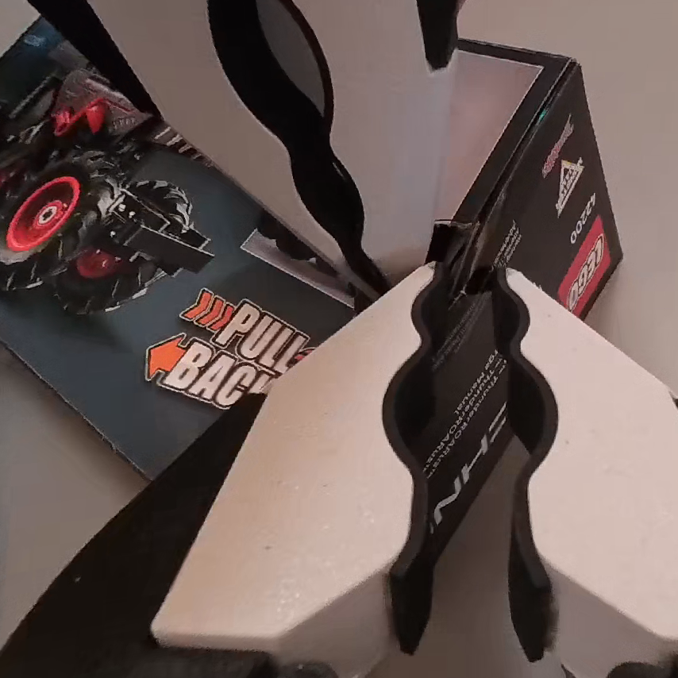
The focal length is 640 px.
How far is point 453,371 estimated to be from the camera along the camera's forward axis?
6.10 inches

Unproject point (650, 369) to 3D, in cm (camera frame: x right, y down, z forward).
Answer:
(10.3, 1.0, 19.3)

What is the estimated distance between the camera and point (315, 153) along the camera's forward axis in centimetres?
13.5

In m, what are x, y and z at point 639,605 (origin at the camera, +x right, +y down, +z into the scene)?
(0.031, 0.027, 0.061)

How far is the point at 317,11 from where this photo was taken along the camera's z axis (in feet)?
0.353

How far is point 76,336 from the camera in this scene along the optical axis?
0.650 ft

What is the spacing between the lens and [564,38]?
10.99 inches

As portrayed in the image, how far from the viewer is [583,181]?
0.171 m

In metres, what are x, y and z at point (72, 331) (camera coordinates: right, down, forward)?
(-0.071, -0.003, 0.200)

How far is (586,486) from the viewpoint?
0.247ft

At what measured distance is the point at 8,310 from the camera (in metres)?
0.218

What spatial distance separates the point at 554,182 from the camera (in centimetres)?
16.0
